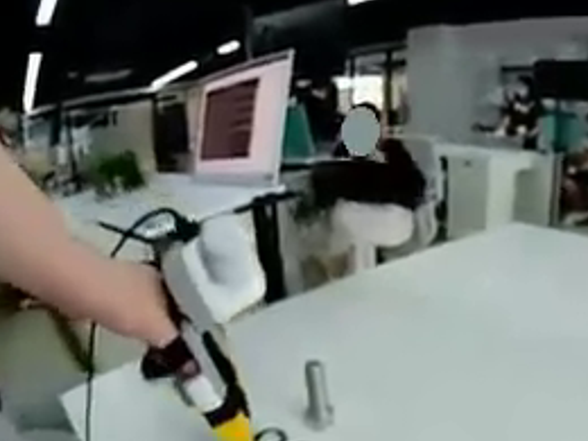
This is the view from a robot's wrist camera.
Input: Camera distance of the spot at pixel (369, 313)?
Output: roughly 0.71 metres
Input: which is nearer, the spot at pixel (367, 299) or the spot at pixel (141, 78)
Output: the spot at pixel (367, 299)
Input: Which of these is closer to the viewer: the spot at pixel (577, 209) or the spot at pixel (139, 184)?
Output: the spot at pixel (139, 184)
